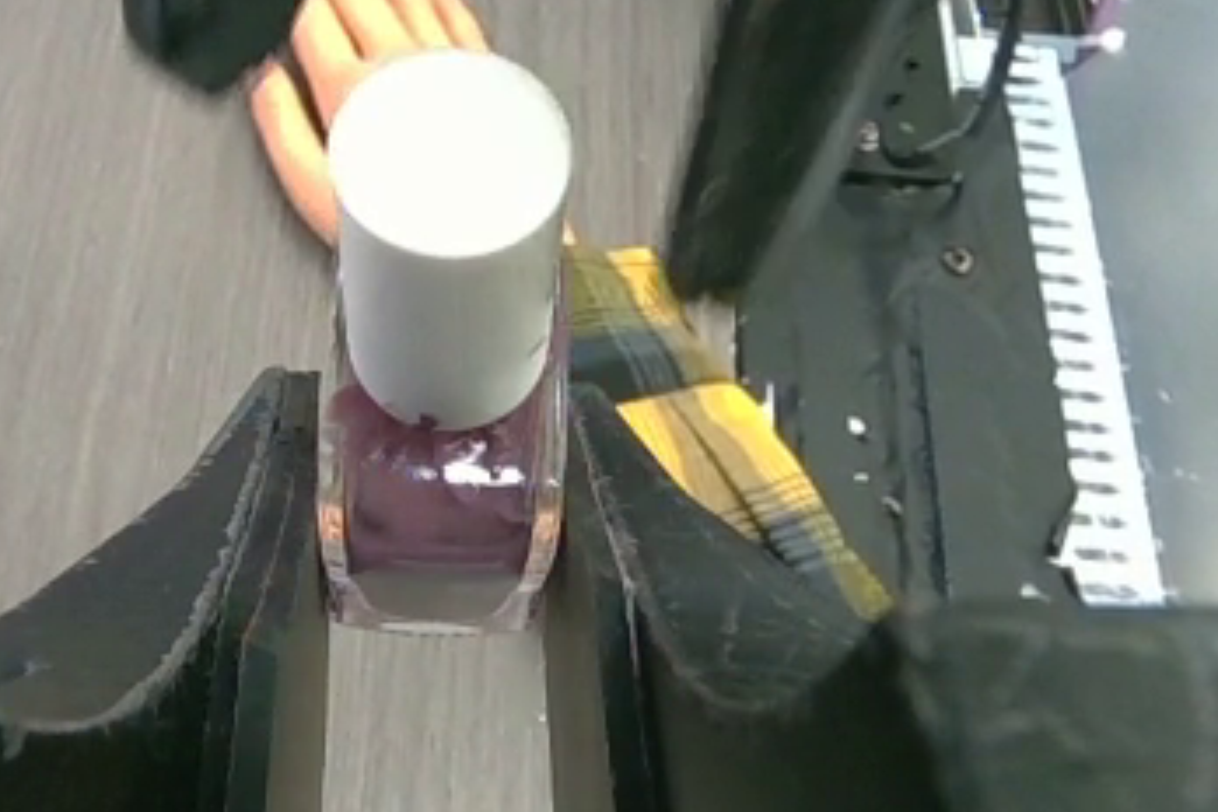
Measured from the camera, the white cap is 8.5cm away.
Width-wise, the white cap comes in at 1.3cm.
